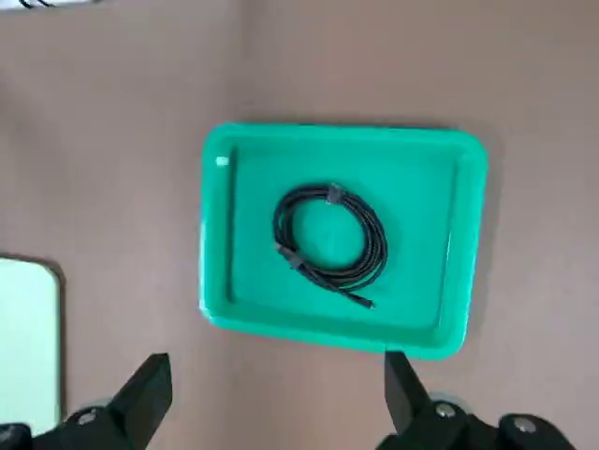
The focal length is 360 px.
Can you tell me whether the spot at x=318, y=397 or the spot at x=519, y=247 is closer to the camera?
the spot at x=519, y=247
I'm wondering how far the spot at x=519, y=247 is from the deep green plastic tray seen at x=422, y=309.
0.133 m
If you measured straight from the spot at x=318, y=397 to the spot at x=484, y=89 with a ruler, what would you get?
0.438 m
